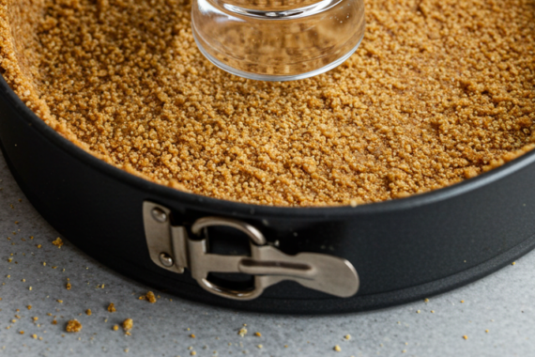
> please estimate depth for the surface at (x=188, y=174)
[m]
0.515 m
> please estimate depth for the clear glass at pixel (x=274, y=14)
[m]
0.549 m
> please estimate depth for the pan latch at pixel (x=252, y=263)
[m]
0.466 m
